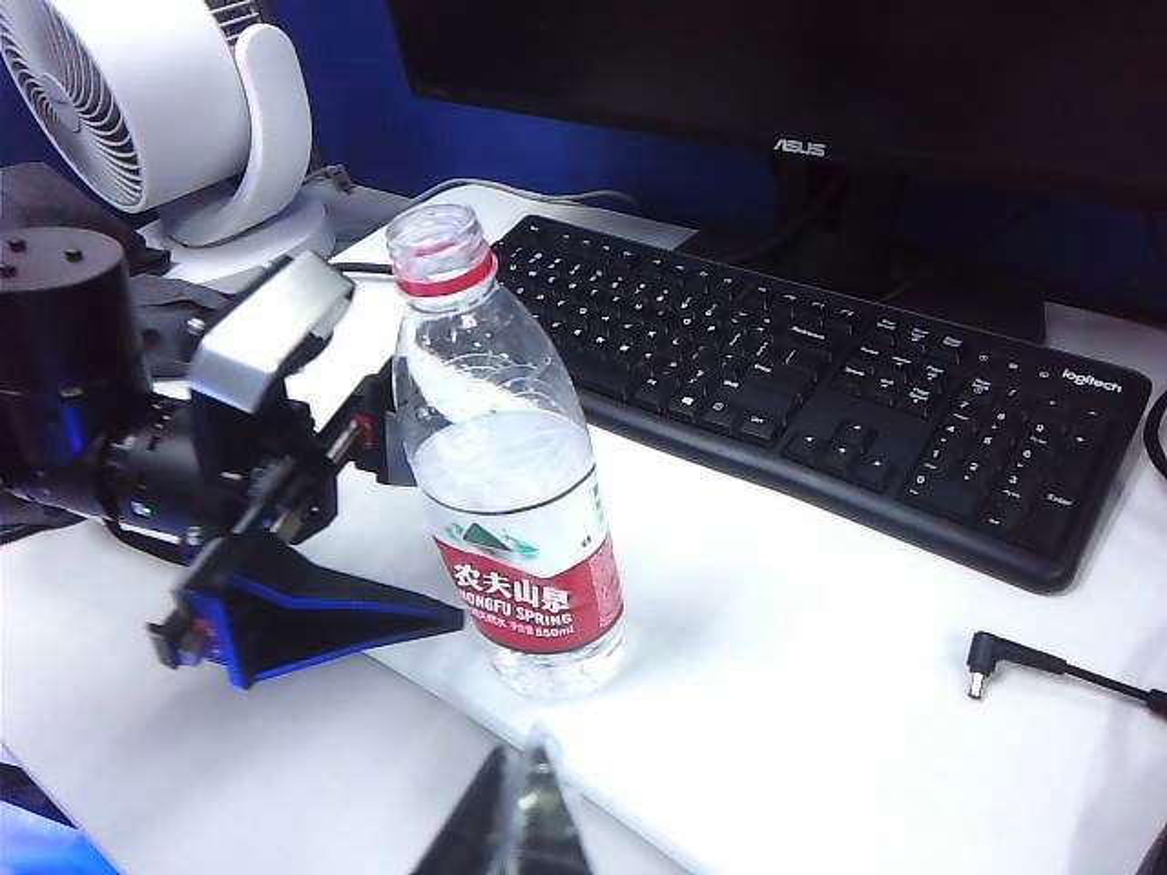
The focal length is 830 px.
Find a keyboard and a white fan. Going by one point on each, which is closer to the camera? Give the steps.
Keyboard: at (967, 442), depth ≈ 43.7 cm
White fan: at (165, 99), depth ≈ 62.8 cm
Compare the depths: 43.7 < 62.8
Closer to the camera: keyboard
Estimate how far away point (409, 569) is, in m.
0.448
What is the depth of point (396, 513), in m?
0.480
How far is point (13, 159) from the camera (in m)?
0.746
